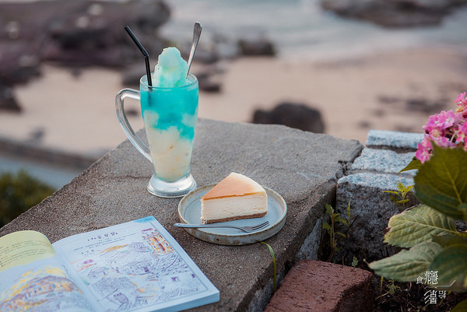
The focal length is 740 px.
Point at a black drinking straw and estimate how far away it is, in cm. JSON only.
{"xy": [143, 54], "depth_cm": 110.6}
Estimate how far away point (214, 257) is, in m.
1.063
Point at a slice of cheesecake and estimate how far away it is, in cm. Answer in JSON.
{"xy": [233, 200], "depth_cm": 110.2}
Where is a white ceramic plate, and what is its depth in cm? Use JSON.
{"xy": [228, 233], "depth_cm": 108.7}
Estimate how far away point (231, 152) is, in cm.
138.1
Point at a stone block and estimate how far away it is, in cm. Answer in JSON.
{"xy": [368, 214], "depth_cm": 123.5}
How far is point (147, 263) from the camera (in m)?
1.039
